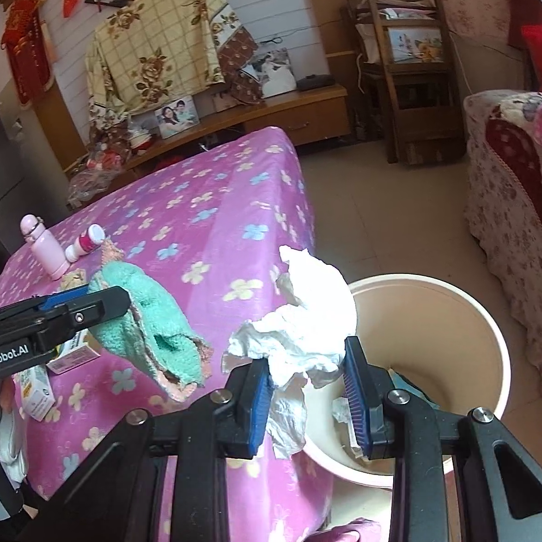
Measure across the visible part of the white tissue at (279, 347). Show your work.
True size ≈ 4.3 cm
Endpoints: (240, 327), (337, 376)
Size in the image = √((337 - 240)² + (376 - 327)²) = 109 px
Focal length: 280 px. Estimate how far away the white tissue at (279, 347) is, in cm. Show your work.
Depth = focal length × true size / size in the image = 280 × 4.3 / 109 = 11.0 cm
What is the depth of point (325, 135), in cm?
138.4
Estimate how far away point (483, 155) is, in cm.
59.3
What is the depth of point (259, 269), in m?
0.321
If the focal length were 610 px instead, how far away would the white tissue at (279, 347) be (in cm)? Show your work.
Depth = focal length × true size / size in the image = 610 × 4.3 / 109 = 24.1 cm
